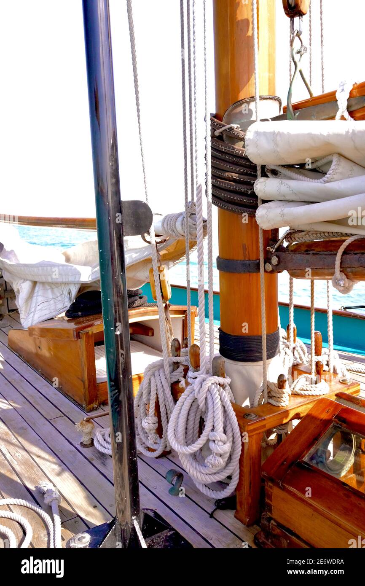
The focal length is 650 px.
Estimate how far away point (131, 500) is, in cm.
238.7
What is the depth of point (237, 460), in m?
2.714
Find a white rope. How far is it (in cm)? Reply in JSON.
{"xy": [213, 434], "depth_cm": 267.9}
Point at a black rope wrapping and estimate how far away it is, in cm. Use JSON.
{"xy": [231, 173], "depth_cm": 282.4}
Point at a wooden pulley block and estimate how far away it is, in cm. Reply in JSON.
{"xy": [162, 283], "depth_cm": 318.5}
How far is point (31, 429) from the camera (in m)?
3.701
